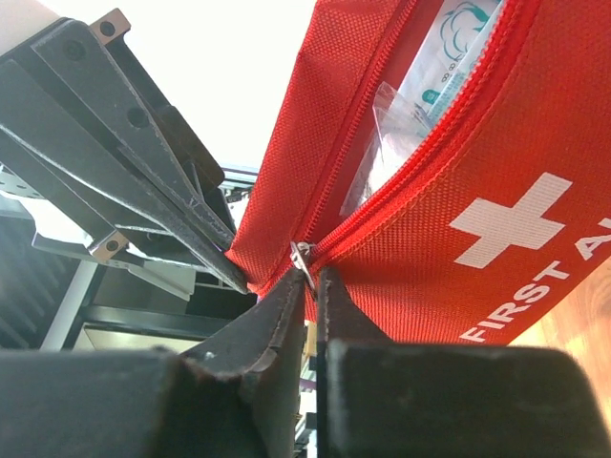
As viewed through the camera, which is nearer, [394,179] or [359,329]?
[359,329]

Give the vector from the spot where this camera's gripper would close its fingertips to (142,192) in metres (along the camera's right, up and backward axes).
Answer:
(-0.065, 0.032, -0.015)

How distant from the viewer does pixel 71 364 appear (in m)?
0.035

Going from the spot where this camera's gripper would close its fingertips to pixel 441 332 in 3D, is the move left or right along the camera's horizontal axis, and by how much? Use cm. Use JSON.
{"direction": "right", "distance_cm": 5.0}

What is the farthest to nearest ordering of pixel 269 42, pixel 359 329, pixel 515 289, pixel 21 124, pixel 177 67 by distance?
pixel 177 67
pixel 269 42
pixel 21 124
pixel 515 289
pixel 359 329

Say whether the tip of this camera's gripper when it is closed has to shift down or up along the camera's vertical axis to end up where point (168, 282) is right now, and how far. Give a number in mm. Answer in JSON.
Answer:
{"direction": "down", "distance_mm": 111}

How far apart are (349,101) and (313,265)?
0.183 feet

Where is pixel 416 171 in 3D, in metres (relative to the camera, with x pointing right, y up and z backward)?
(0.029, 0.015, -0.105)

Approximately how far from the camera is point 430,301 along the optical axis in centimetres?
14.0

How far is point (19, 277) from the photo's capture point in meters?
3.713

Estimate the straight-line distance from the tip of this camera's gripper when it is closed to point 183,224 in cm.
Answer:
5.4

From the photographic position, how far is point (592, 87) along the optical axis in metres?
0.091

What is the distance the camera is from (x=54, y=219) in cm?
44.1

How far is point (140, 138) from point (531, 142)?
0.464 ft

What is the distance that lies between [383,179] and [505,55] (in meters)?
0.055

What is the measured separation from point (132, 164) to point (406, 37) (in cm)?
11.5

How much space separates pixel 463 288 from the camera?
0.443 ft

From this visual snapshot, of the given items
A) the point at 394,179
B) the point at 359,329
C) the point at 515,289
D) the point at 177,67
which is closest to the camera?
the point at 359,329

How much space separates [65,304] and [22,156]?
15.646 ft

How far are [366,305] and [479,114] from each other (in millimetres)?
76

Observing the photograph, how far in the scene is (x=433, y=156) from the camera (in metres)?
0.102

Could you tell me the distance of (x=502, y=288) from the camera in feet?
0.445

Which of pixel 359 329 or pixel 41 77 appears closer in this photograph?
pixel 359 329

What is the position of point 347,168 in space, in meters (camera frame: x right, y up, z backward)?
(0.015, 0.021, -0.140)

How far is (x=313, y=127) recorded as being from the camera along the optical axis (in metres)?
0.134

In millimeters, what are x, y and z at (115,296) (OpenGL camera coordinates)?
(-1969, -701, -4358)
